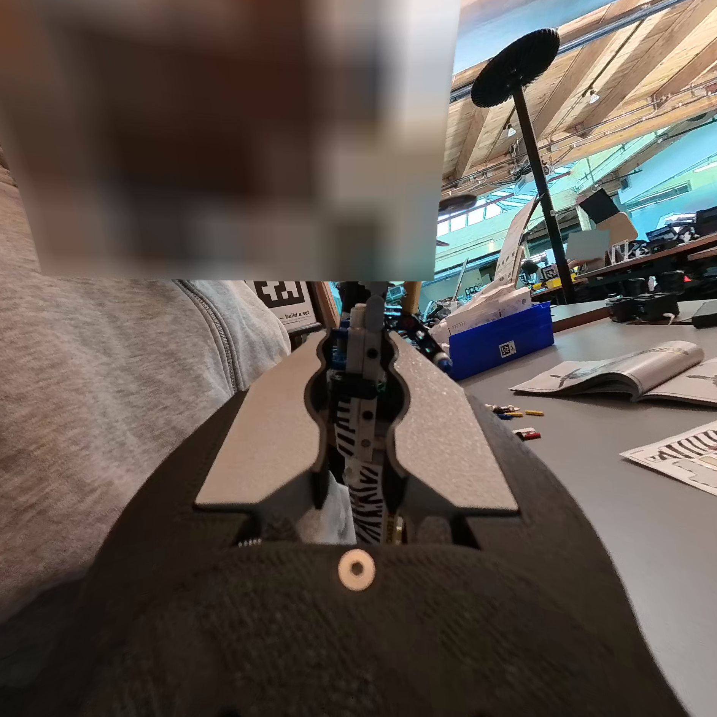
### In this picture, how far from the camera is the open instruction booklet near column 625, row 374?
13.2 inches.

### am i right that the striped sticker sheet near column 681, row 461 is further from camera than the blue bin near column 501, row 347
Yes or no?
No.

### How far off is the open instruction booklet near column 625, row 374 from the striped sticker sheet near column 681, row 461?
5.4 inches.

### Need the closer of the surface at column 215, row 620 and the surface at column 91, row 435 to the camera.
The surface at column 215, row 620.

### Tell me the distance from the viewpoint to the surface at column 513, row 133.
193.6 inches.

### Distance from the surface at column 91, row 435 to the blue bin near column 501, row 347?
28.3 inches.

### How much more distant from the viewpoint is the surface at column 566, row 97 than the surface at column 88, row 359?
164.4 inches.

